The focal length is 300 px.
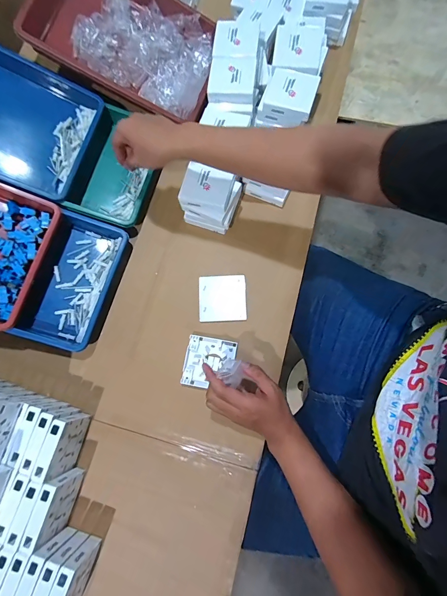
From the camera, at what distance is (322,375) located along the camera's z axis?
1.662ft

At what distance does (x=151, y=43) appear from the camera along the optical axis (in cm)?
63.0

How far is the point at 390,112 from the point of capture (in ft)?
4.663

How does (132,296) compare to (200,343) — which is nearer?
(200,343)

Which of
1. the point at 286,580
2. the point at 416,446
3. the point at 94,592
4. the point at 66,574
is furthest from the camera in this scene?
the point at 286,580

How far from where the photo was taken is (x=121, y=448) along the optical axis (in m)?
0.513

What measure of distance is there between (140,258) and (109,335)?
163mm

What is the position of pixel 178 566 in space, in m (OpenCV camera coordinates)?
(-0.070, 0.420, 0.470)

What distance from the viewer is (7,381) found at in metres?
0.541

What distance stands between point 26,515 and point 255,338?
42.5cm

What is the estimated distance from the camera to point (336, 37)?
67.5 centimetres

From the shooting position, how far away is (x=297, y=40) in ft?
1.833

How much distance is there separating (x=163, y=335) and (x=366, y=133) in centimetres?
46.7

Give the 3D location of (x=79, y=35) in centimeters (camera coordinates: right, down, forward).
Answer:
(-28.2, -51.4, 58.8)

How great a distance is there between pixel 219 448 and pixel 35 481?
275 millimetres

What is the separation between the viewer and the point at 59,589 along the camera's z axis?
39.2 cm

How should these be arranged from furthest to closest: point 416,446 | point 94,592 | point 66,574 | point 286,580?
point 286,580 → point 94,592 → point 66,574 → point 416,446

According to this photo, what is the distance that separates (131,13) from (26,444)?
838 millimetres

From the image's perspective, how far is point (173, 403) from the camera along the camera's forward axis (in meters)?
0.549

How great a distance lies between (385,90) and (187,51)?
1.259 m

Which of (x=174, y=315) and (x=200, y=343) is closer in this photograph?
(x=200, y=343)

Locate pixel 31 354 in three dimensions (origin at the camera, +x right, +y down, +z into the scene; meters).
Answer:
(-0.354, 0.105, 0.555)

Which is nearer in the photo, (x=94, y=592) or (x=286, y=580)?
(x=94, y=592)
